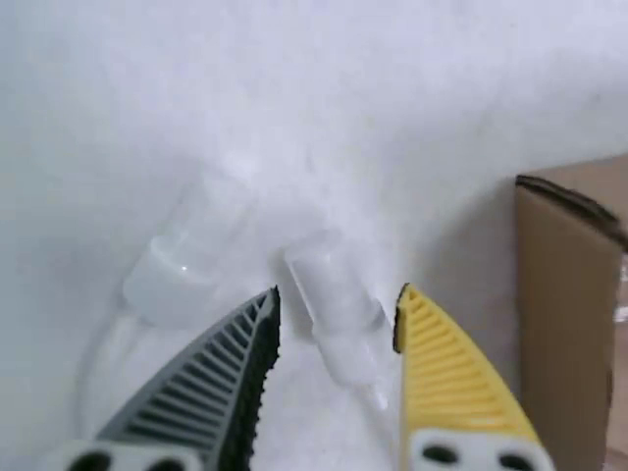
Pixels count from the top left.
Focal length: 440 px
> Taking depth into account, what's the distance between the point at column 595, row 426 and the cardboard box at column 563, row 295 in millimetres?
34
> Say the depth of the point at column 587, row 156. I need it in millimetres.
137
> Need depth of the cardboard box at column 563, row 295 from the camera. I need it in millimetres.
120
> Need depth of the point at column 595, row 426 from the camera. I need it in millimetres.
113
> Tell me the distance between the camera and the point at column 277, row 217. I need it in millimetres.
142
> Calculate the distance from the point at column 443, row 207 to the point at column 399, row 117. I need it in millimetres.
32
